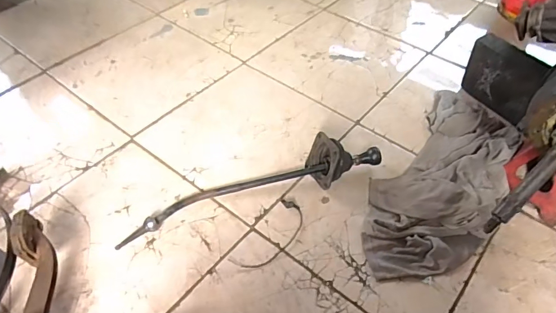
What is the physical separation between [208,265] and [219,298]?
0.068m

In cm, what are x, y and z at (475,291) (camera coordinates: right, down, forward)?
(37.0, 25.3, 71.9)

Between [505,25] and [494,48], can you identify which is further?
[505,25]

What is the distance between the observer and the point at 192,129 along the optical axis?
97.8cm

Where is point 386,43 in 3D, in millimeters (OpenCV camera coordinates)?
(327, -339, 1186)

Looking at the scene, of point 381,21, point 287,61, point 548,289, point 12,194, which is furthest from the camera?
point 381,21

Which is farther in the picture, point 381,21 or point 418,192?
point 381,21

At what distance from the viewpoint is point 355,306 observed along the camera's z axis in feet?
2.341

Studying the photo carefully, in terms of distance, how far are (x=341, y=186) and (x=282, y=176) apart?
133 millimetres

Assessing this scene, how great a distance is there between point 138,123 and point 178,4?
0.488 meters

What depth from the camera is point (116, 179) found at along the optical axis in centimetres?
89.7

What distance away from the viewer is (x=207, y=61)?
1.134 m

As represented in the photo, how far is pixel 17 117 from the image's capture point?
3.315ft

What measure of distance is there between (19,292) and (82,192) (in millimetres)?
221

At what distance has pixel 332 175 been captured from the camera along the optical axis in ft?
2.719

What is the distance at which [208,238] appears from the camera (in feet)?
2.636

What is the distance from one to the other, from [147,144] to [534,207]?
874mm

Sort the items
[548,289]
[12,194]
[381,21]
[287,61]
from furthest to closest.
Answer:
[381,21], [287,61], [12,194], [548,289]

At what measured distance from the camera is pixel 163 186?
884mm

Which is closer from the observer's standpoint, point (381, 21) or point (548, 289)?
point (548, 289)

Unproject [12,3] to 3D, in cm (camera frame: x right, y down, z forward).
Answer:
(-80.0, -46.1, 126.2)

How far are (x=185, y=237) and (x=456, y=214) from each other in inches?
21.55

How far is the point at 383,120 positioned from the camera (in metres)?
0.999
